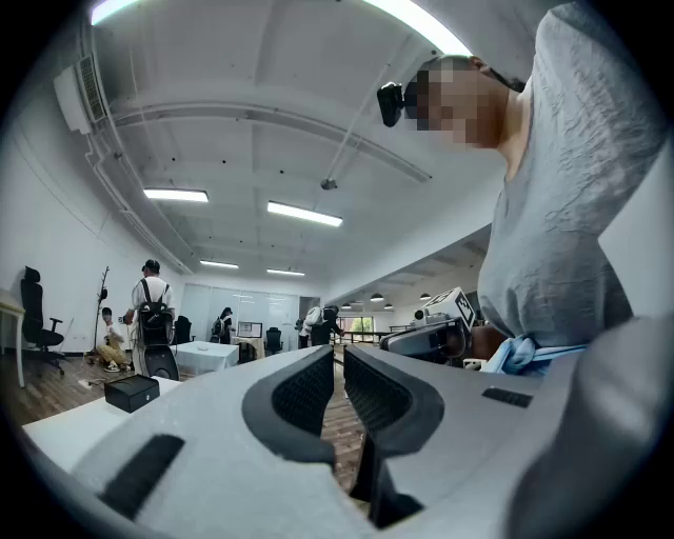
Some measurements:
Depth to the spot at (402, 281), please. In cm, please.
about 476 centimetres

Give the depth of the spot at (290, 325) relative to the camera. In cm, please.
about 491 centimetres

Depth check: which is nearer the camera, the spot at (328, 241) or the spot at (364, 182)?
the spot at (364, 182)

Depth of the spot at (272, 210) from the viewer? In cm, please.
about 228 centimetres

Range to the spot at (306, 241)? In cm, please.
about 446 centimetres

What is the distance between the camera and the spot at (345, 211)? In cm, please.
about 338 centimetres

